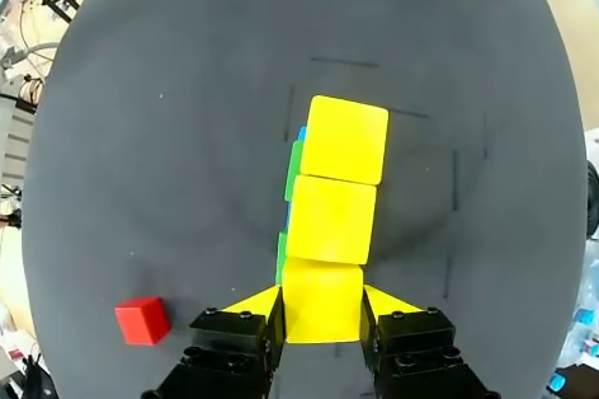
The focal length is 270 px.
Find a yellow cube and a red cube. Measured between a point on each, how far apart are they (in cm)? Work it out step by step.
Yellow cube: at (344, 144), depth ≈ 9.7 cm
Red cube: at (141, 315), depth ≈ 13.8 cm
Gap across the image ≈ 17.3 cm
Depth gap = 13.8 - 9.7 = 4.1 cm
Total distance = √(gap across the image² + depth gap²) = √(17.3² + 4.1²) = 17.8 cm
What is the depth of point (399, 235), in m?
0.186
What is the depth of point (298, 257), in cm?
9.9
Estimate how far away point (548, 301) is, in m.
0.192
